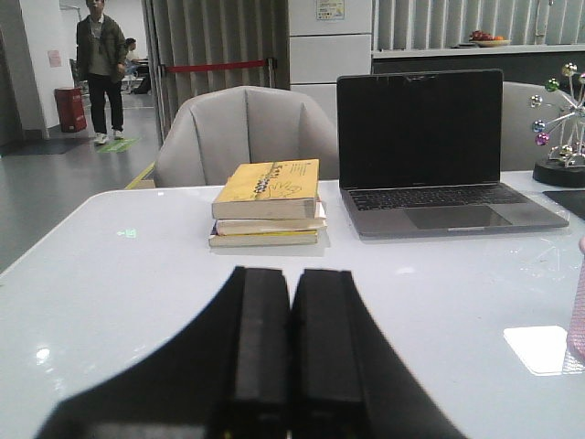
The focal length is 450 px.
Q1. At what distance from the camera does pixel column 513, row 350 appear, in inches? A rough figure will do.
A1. Around 16in.

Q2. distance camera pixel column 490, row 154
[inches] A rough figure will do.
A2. Around 33in.

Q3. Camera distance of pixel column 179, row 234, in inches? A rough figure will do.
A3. Around 27in.

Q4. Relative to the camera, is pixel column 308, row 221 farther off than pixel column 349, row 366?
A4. Yes.

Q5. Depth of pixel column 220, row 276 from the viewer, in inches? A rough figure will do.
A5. Around 22in.

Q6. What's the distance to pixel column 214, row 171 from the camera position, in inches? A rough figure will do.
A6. Around 46in.

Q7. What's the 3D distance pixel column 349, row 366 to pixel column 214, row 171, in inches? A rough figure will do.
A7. Around 44in.

